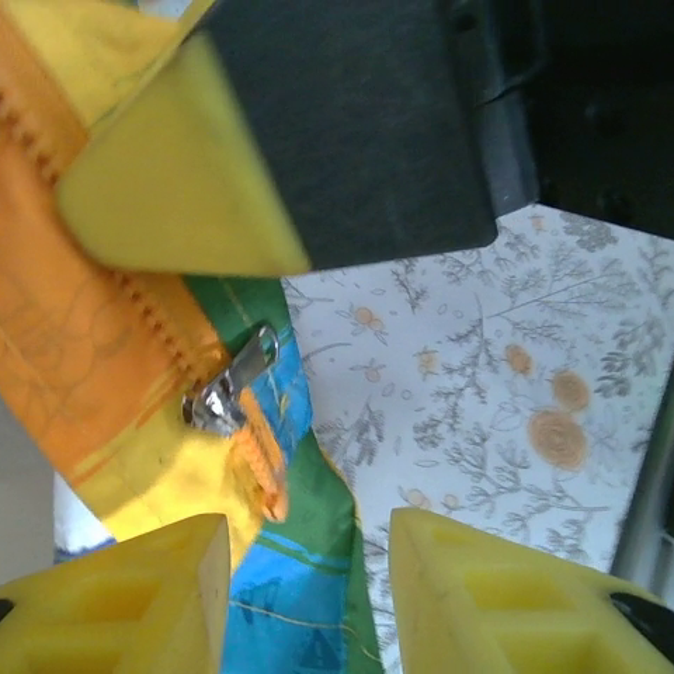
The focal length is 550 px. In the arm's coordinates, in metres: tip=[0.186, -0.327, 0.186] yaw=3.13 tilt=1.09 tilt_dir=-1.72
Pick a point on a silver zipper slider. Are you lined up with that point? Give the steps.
Silver zipper slider: pixel (223, 396)
Where the gripper would land, going straight down: (235, 621)
Error right in the image ≈ -0.016 m
Error up in the image ≈ 0.029 m
Image right, in the arm's axes = (cos(yaw), sin(yaw)) = (cos(3.13), sin(3.13)) = (-1.000, 0.012)
Image up, in the arm's axes = (-sin(yaw), cos(yaw)) = (-0.012, -1.000)
Move = error right · image right + error up · image up = -0.016 · (-1.000, 0.012) + 0.029 · (-0.012, -1.000) = (0.016, -0.029) m
Target = tip + move = (0.186, -0.327) + (0.016, -0.029) = (0.202, -0.356) m
Distance to move = √(0.016² + (-0.029)²) = 0.033 m
Lined up (within 0.02 m)? 0.033 ≥ 0.02, so no
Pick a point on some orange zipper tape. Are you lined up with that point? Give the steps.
Orange zipper tape: pixel (149, 302)
Where the gripper would land, going straight down: (235, 621)
Error right in the image ≈ -0.032 m
Error up in the image ≈ 0.038 m
Image right, in the arm's axes = (cos(yaw), sin(yaw)) = (cos(3.13), sin(3.13)) = (-1.000, 0.012)
Image up, in the arm's axes = (-sin(yaw), cos(yaw)) = (-0.012, -1.000)
Move = error right · image right + error up · image up = -0.032 · (-1.000, 0.012) + 0.038 · (-0.012, -1.000) = (0.032, -0.038) m
Target = tip + move = (0.186, -0.327) + (0.032, -0.038) = (0.218, -0.365) m
Distance to move = √(0.032² + (-0.038)²) = 0.050 m
Lined up (within 0.02 m)? 0.050 ≥ 0.02, so no
